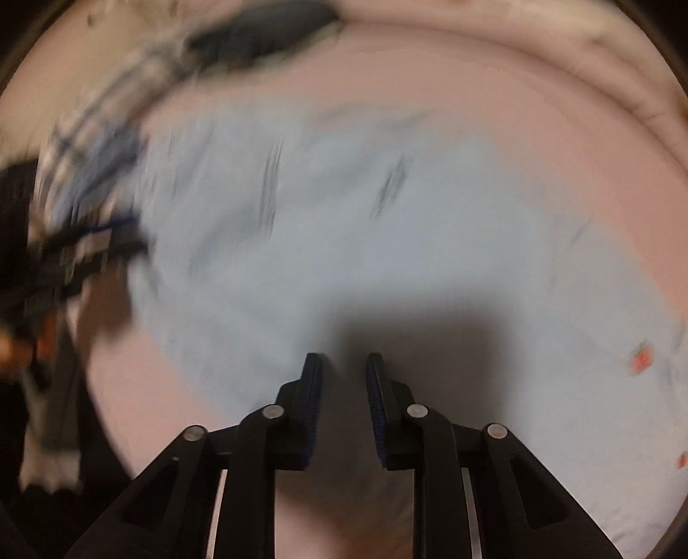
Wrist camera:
1. Taking depth into account, what's the distance between the surface at column 195, row 433 and the surface at column 462, row 448, in cm? Reply in plain English.
~8.3 centimeters
2. How far does the camera sit from the surface at column 194, row 439, in cm? Reply in plain English.
Approximately 6.2 centimeters.
3. Give me the range from the camera to the surface at column 431, row 439. Answer in cm. Reply in plain English.
Around 6.5 centimeters.
4. What's the length of the vector from the surface at column 431, row 439 to the surface at column 399, row 448, in cm? Reply in plain English.
My estimate is 1.0 centimeters.
